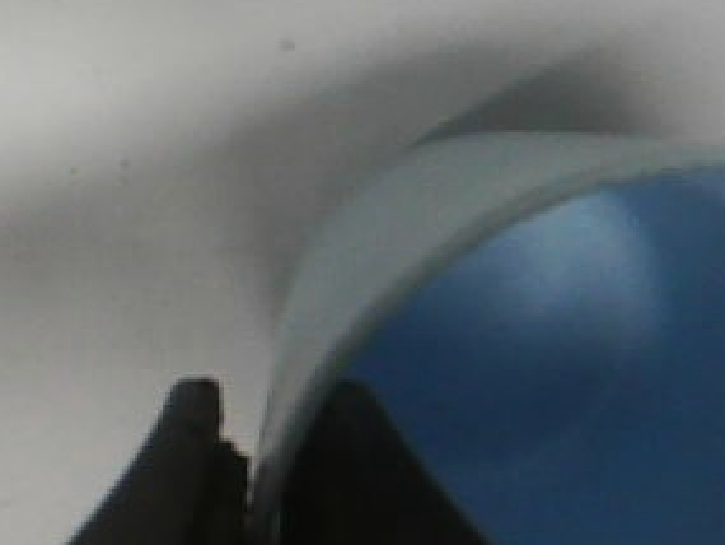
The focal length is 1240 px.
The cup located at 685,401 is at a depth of 0.181 meters.
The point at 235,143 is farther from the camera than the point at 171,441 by 0.064 meters.
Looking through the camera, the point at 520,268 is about 0.185 meters away.
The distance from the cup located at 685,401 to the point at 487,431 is 0.029 meters.
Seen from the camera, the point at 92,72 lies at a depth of 0.170 meters.
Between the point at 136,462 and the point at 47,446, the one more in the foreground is the point at 136,462.
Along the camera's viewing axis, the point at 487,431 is 0.191 meters out.
